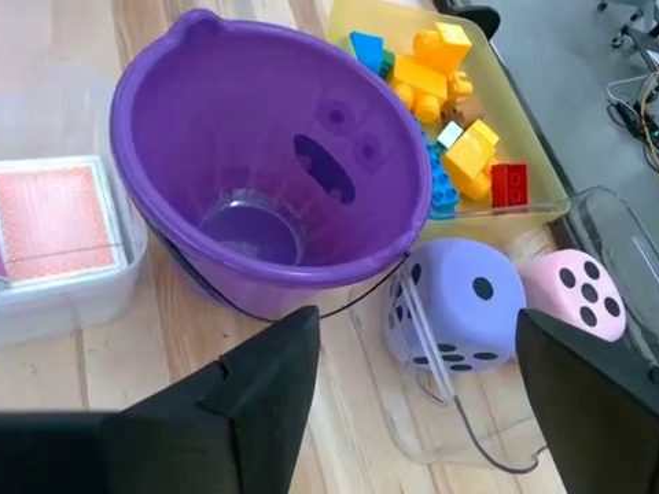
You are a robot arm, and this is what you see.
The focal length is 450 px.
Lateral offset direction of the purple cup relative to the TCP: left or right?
Left.
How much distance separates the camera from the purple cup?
34.6 cm.
